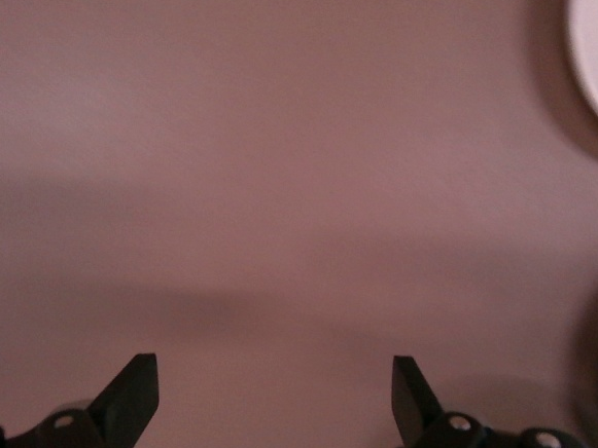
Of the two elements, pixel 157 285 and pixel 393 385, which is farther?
pixel 157 285

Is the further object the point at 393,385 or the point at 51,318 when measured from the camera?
the point at 51,318

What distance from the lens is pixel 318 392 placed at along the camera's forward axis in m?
0.28

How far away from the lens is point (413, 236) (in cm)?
26.8

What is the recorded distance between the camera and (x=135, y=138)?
258 mm

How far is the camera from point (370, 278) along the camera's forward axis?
10.63 inches

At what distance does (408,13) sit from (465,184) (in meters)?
0.12

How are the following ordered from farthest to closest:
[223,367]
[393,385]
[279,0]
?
[223,367] > [279,0] > [393,385]

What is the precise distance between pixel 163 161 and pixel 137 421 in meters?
0.17

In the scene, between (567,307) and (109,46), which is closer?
(109,46)

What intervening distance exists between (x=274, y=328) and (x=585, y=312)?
0.22 m

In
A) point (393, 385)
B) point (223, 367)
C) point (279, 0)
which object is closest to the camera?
point (393, 385)

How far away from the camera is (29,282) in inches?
10.44

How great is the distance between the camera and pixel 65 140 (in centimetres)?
25.7

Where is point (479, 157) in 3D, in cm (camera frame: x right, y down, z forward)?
(11.9, -4.4, 26.3)

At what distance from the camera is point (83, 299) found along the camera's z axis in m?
0.27

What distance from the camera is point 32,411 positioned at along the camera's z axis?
0.28 m

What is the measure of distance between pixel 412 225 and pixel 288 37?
14.6 cm

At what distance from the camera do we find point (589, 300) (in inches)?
10.82

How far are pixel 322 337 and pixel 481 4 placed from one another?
0.24 metres

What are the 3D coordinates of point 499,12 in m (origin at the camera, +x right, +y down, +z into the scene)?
(0.129, -0.136, 0.254)

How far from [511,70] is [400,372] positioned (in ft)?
0.72

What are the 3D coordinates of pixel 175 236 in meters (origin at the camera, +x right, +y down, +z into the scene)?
(-0.082, 0.009, 0.264)
